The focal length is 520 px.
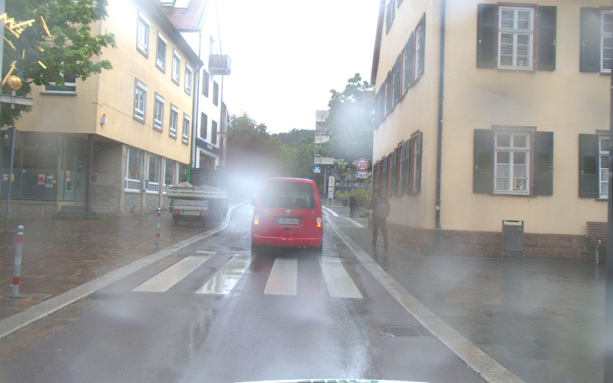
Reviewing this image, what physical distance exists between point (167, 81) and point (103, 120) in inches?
386

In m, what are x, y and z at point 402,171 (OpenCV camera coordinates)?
(3.05, -0.55, 17.36)

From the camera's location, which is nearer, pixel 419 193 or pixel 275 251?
pixel 275 251

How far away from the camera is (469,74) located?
13139mm

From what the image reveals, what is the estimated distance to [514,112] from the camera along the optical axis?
13.1 metres

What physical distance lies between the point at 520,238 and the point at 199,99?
2992cm

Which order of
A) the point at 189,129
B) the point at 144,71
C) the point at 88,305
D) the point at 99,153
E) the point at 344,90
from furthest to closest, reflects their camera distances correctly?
1. the point at 189,129
2. the point at 344,90
3. the point at 144,71
4. the point at 99,153
5. the point at 88,305

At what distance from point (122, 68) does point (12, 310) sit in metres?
18.8

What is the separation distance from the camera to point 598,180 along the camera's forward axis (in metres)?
13.0

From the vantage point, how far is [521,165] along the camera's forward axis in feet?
43.1

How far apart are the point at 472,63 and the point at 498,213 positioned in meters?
3.71

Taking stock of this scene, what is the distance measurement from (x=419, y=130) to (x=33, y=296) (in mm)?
10569

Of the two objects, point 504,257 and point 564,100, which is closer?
point 504,257

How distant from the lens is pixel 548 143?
12999 millimetres

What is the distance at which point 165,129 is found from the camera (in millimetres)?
30485

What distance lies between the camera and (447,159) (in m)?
13.1

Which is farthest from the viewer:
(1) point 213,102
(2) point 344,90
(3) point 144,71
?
(1) point 213,102

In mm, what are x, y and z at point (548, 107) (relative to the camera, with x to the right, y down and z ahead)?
(5997, -1962, 13026)

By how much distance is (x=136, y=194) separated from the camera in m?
26.4

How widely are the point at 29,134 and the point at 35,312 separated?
18844 millimetres

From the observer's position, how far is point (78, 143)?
22842mm

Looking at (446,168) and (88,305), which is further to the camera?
(446,168)

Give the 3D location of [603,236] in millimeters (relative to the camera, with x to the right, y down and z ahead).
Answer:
(7152, 1119, 12642)
